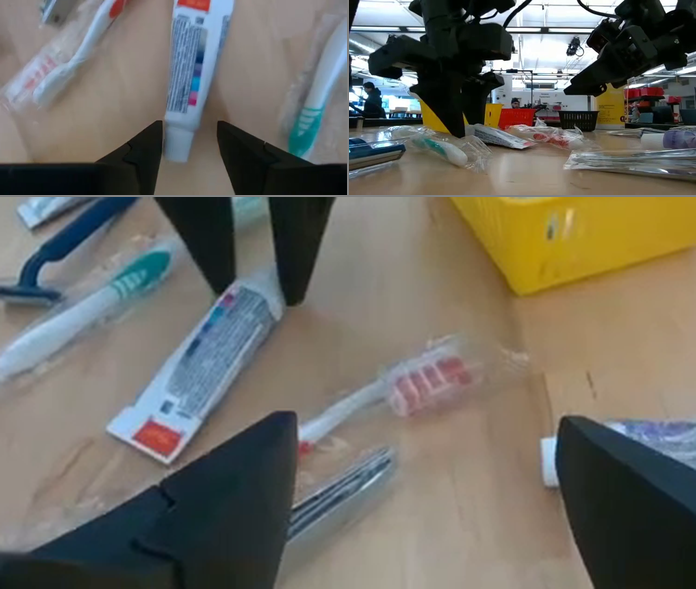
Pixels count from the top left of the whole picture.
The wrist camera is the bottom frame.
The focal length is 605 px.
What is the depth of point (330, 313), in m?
0.27
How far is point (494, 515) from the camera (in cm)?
19.0
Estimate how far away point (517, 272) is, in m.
0.25
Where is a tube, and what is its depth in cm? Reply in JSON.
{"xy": [199, 363], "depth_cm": 24.4}
